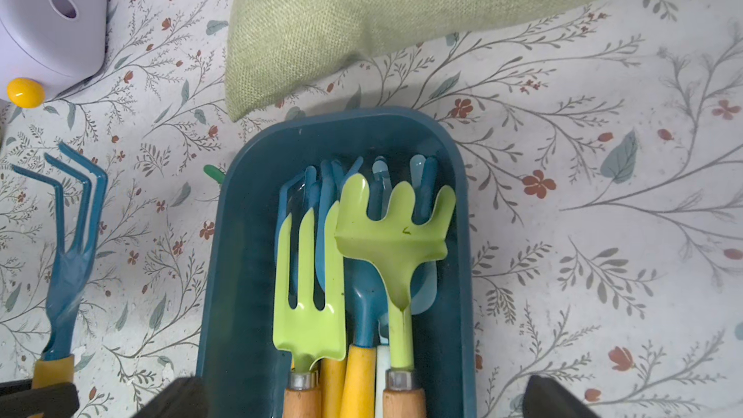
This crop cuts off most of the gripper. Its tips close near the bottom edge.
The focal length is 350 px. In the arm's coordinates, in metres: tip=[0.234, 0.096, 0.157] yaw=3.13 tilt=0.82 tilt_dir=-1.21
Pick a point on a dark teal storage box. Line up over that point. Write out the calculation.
Dark teal storage box: at (242, 368)
Where the gripper would land: (446, 349)
Error right in the image: about -0.135 m
Error up in the image: about -0.016 m
Image right, in the arm's axes = (cos(yaw), sin(yaw)) = (cos(3.13), sin(3.13)) = (-1.000, 0.012)
Image up, in the arm's axes = (-sin(yaw), cos(yaw)) = (-0.012, -1.000)
Move = error right * image right + error up * image up = -0.135 * (-1.000, 0.012) + (-0.016) * (-0.012, -1.000) = (0.135, 0.014) m
New position = tip + move = (0.234, 0.096) + (0.135, 0.014) = (0.369, 0.110) m
Distance to move = sqrt(0.135^2 + 0.014^2) = 0.136 m
Lined up to begin with (within 0.02 m)? 0.136 >= 0.02, so no
